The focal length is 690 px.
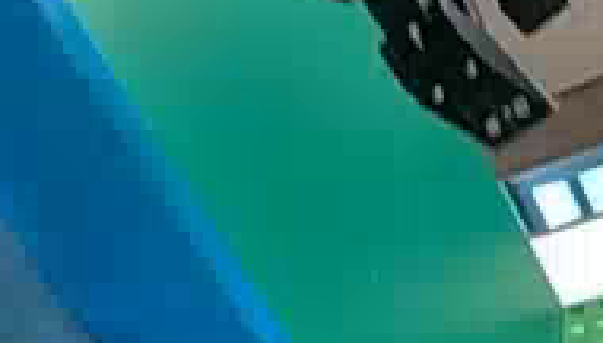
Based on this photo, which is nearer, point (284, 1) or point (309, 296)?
point (309, 296)

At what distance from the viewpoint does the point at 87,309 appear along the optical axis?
0.383 meters

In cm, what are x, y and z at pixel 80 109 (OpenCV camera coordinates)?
(-9.8, -2.8, 33.1)

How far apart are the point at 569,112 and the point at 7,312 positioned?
2263 mm

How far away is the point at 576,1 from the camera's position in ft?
7.221

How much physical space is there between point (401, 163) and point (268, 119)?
0.265 m

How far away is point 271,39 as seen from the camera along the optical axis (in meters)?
0.727

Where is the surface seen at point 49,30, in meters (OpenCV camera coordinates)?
(-0.108, -0.062, 0.318)

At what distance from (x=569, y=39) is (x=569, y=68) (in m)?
0.099

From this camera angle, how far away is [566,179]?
137.18 inches

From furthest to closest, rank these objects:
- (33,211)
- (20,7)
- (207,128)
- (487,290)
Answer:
(487,290), (207,128), (33,211), (20,7)

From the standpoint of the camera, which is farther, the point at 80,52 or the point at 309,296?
the point at 309,296

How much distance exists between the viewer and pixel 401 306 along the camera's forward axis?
0.717 m

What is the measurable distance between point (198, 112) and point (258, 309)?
25.8 cm

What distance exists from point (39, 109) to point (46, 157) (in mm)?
24

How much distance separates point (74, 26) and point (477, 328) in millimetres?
661

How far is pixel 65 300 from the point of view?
0.386 metres

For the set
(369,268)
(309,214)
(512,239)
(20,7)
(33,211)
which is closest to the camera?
(20,7)

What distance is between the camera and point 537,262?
1151 millimetres

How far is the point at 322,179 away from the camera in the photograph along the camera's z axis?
0.696m

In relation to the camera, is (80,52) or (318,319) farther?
(318,319)

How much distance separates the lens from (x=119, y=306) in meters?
0.375

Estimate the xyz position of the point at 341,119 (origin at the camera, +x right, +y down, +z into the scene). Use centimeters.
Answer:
(4.7, -5.9, 78.0)
